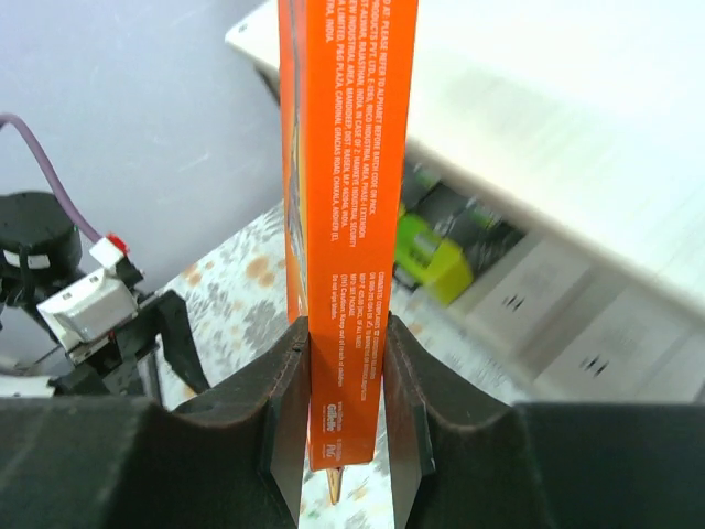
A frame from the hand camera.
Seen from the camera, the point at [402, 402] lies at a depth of 8 centimeters.
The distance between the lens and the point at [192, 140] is 73 centimeters.
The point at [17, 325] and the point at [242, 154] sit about 54 centimeters from each other.
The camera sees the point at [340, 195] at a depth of 10 centimeters.
